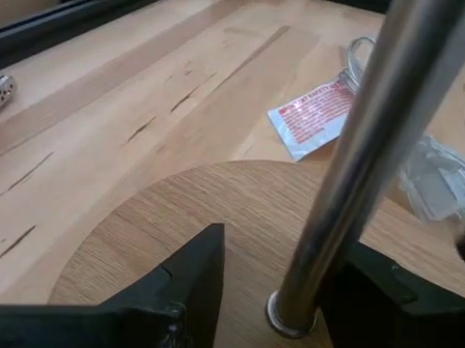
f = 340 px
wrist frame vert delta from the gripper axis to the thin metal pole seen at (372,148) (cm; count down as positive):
-4
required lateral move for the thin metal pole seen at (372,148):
right
